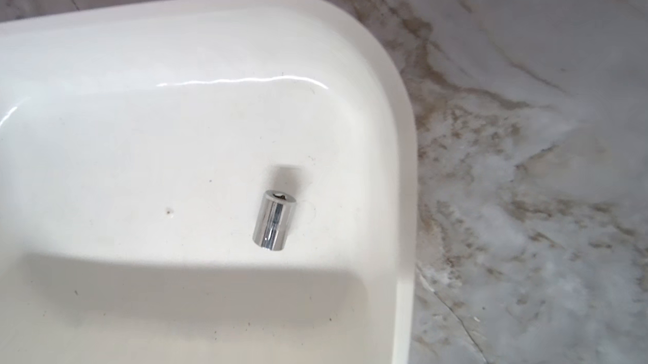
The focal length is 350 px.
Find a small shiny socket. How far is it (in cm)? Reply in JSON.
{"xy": [278, 203], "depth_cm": 18.3}
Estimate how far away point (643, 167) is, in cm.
15.4
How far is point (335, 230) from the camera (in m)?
0.18
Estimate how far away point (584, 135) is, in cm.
15.6
